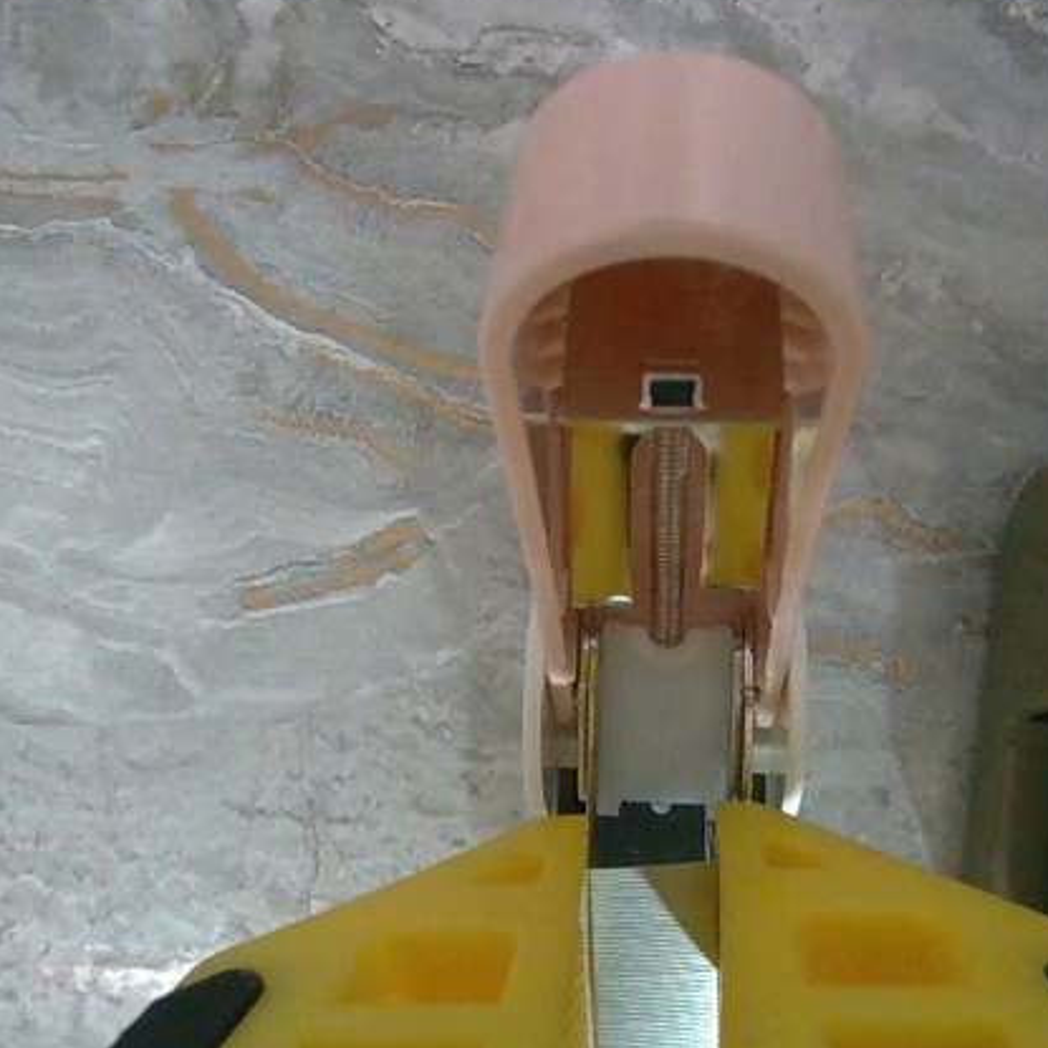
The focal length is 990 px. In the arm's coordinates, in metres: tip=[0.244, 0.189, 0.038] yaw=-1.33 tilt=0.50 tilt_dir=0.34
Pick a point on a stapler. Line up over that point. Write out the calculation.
Stapler: at (670, 162)
Spot straight below the gripper: (654, 854)
Error right in the picture ≈ 0.004 m
Error up in the picture ≈ 0.049 m
Picture right, in the arm's axes = (cos(yaw), sin(yaw)) = (cos(-1.33), sin(-1.33)) = (0.238, -0.971)
Picture up, in the arm's axes = (-sin(yaw), cos(yaw)) = (0.971, 0.238)
Move = error right × picture right + error up × picture up = 0.004 × (0.238, -0.971) + 0.049 × (0.971, 0.238) = (0.049, 0.008) m
Target = tip + move = (0.244, 0.189) + (0.049, 0.008) = (0.293, 0.197) m
Length of the move = √(0.049² + 0.008²) = 0.050 m
Already lined up (within 0.02 m)? 0.050 ≥ 0.02, so no
